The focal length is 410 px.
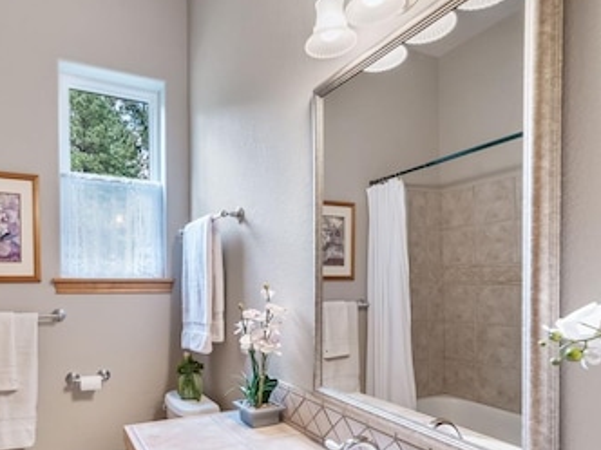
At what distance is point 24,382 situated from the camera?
165cm

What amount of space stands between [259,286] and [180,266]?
2.64 feet

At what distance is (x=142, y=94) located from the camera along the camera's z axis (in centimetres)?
236

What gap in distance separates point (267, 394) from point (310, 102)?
987mm

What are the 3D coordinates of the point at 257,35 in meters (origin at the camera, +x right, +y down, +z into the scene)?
(-0.19, -0.73, 1.71)

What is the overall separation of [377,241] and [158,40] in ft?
6.19

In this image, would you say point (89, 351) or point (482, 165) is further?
point (89, 351)

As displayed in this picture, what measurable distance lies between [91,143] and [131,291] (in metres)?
0.84

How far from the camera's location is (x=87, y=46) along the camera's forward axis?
2114 mm

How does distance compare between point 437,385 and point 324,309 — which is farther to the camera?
point 324,309

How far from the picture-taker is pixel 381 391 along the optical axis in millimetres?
1070

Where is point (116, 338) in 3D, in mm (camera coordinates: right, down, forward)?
(-980, 608, 1983)

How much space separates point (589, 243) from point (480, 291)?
0.22 meters

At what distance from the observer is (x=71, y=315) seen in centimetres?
187

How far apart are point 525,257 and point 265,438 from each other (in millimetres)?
878

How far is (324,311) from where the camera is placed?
1.26 meters

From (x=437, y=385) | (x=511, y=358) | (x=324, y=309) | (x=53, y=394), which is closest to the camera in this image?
(x=511, y=358)

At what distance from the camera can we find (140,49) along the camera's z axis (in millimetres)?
2272

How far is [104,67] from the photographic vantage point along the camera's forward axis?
7.05 ft

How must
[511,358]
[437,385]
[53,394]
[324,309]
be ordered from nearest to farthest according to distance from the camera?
1. [511,358]
2. [437,385]
3. [324,309]
4. [53,394]

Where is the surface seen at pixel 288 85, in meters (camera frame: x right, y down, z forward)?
(-0.06, -0.47, 1.50)

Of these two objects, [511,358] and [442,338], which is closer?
[511,358]

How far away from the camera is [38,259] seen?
5.97 ft
